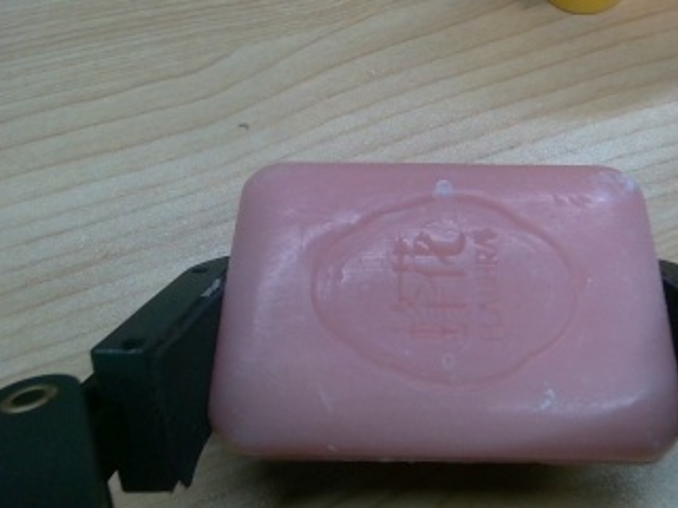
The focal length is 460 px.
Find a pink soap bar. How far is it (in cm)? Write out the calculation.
Location: (448, 333)
Opposite edges: (222, 309), (665, 316)
Span in the image = sqrt((665 - 222)**2 + (316 - 309)**2) = 443 px
True span ~ 7.2 cm
Distance = focal length * true span / span in the image = 460 * 7.2 / 443 = 7.5 cm
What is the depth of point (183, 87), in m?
0.12
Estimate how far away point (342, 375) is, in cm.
6.9
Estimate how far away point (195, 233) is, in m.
0.11
